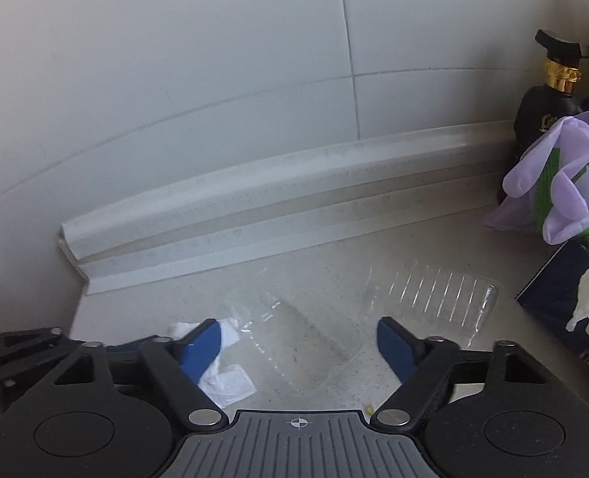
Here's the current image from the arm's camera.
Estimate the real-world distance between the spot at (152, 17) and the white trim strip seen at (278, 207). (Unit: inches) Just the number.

5.9

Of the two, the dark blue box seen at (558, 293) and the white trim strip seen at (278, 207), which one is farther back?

white trim strip

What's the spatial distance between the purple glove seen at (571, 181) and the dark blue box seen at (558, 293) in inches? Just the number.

2.4

